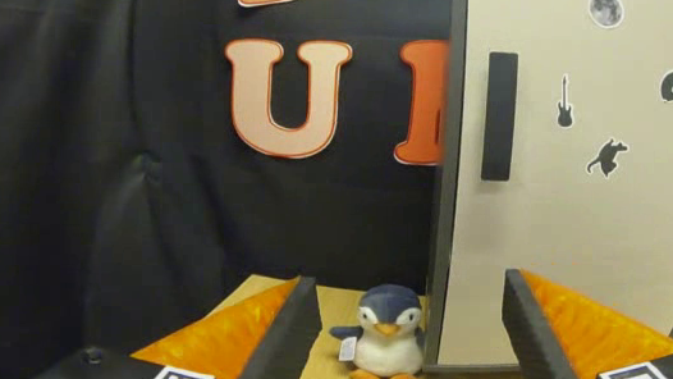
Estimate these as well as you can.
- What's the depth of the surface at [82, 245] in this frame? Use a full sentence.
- Measured from the camera, the surface at [82, 245] is 34.1 inches away.
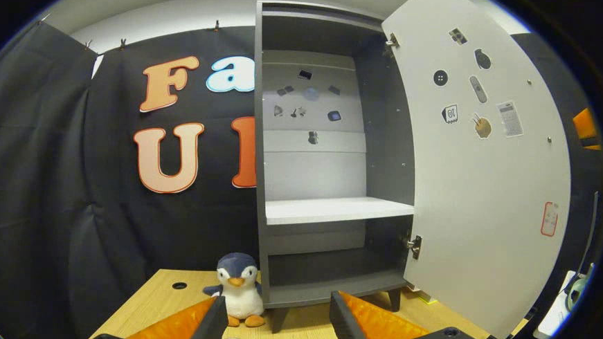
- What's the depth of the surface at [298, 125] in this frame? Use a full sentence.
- Measured from the camera, the surface at [298, 125] is 29.0 inches away.
